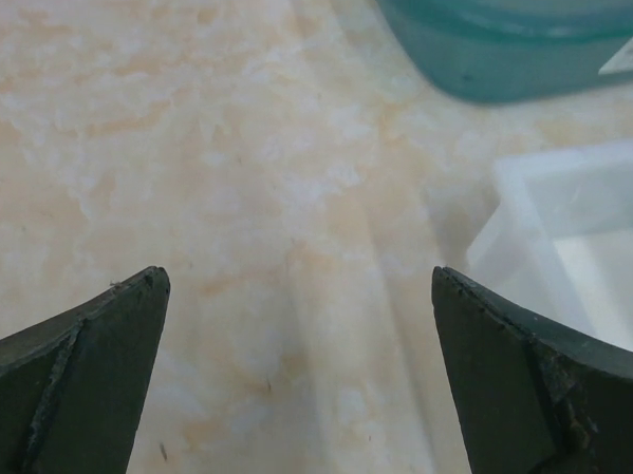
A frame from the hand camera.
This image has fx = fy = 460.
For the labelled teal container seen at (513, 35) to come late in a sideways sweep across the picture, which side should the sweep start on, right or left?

left

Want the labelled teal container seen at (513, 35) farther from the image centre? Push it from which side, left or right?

left

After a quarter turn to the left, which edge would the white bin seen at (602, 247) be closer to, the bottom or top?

top

